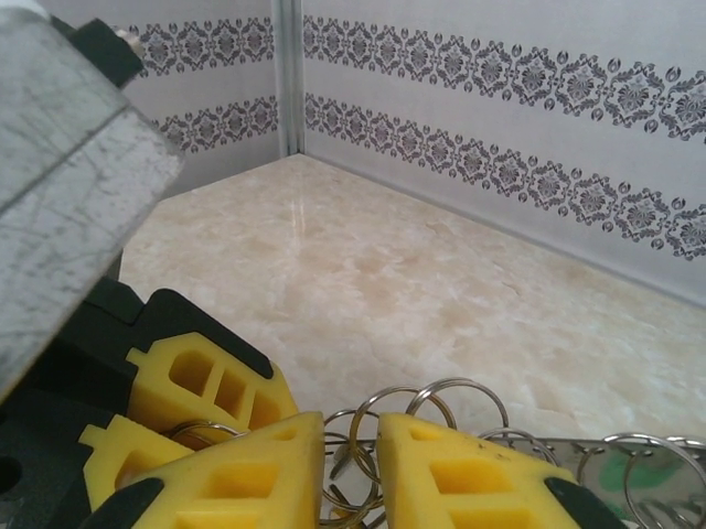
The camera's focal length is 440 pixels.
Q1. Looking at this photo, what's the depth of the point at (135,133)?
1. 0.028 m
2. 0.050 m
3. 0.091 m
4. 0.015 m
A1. 2

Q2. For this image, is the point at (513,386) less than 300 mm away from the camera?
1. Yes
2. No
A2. 2

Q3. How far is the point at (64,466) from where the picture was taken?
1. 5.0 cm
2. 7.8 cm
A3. 2

